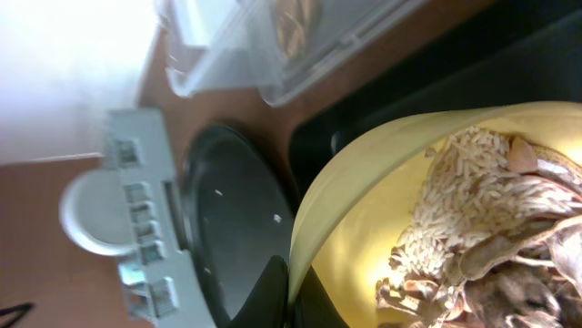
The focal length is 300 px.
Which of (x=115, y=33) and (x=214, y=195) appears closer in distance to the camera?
(x=214, y=195)

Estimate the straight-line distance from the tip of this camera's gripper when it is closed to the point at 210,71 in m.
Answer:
0.156

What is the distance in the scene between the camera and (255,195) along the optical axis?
0.364m

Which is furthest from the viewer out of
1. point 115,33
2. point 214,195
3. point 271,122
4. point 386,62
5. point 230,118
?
point 115,33

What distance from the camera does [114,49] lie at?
599 mm

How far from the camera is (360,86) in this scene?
0.220 m

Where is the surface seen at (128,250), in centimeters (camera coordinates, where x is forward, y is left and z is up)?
(56.7, 30.9, -16.8)

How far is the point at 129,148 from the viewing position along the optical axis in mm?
586

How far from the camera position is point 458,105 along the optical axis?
0.546ft

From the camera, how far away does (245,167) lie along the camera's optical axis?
0.372 meters

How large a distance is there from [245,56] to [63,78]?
0.586m

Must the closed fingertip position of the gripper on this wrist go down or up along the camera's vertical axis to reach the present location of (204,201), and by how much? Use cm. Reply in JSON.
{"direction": "down", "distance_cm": 3.2}

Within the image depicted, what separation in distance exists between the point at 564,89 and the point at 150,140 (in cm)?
63.1

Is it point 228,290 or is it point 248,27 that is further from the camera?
point 228,290

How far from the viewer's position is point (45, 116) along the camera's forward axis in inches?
29.90

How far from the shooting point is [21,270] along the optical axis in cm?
92.1

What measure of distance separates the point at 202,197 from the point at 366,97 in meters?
0.375

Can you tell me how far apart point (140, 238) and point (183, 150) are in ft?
0.593

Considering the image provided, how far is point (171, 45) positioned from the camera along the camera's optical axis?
239mm

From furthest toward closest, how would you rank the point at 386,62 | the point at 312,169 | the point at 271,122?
1. the point at 271,122
2. the point at 312,169
3. the point at 386,62

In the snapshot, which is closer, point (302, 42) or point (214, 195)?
point (302, 42)

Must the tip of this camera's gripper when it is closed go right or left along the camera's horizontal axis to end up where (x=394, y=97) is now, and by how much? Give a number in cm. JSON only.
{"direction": "right", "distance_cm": 7.2}

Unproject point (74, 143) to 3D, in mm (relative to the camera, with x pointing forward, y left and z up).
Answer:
(965, 707, 64)

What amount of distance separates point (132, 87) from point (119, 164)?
277mm

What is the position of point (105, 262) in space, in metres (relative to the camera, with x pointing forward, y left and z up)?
(1.032, 0.647, -0.352)

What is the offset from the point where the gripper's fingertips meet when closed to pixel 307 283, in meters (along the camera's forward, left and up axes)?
(-0.022, -0.005, 0.005)

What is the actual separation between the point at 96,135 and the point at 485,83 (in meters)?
1.082
